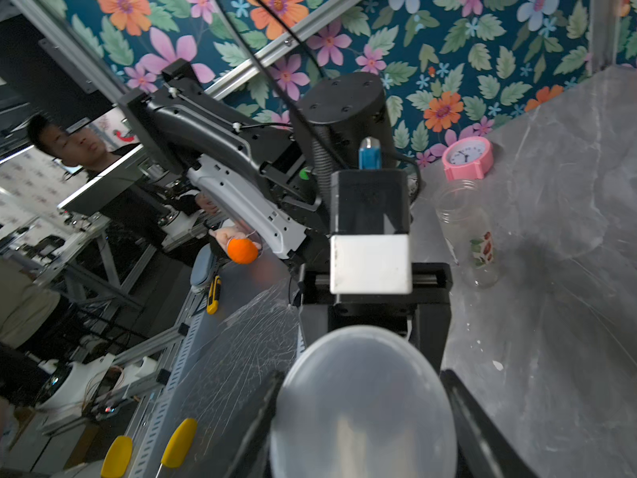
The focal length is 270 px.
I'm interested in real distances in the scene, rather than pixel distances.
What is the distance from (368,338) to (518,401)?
34.0cm

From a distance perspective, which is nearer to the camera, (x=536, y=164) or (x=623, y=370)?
(x=623, y=370)

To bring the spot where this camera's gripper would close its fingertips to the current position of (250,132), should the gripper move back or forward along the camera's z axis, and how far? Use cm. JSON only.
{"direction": "forward", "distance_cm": 19.1}

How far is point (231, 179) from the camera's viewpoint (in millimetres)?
404

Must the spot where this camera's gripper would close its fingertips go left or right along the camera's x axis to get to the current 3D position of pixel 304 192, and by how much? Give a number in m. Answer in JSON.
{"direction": "left", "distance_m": 0.024}

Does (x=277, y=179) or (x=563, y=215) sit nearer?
(x=277, y=179)

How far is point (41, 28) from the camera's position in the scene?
1.868 ft

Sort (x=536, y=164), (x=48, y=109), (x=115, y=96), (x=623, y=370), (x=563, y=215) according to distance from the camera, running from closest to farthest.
(x=623, y=370), (x=563, y=215), (x=536, y=164), (x=115, y=96), (x=48, y=109)

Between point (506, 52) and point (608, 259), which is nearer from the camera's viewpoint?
point (608, 259)

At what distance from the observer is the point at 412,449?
7.4 centimetres

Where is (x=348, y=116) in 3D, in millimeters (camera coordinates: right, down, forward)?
(20, -71, 164)

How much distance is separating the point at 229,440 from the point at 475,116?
2.715 feet

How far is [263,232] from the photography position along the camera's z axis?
458mm

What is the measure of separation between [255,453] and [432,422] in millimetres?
50

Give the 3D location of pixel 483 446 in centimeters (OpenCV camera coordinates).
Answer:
(3.8, 4.4, 5.8)

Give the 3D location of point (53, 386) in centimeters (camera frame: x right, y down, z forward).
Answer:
(-67.1, 35.1, 79.7)

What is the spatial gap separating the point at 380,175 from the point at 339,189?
0.018m

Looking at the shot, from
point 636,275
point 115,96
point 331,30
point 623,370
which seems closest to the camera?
point 623,370

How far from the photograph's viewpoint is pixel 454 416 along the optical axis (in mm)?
70

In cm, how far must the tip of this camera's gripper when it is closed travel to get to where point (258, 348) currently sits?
56.1

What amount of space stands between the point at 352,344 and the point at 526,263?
43.6 centimetres

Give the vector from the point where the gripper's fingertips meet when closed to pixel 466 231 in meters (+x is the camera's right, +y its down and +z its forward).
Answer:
(0.184, -0.058, 0.238)

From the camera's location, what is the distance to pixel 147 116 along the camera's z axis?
32.8 cm

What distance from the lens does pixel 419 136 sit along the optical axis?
700 millimetres

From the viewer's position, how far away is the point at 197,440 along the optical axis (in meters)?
0.547

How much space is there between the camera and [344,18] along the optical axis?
0.551 m

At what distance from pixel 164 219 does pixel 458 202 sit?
1.228 m
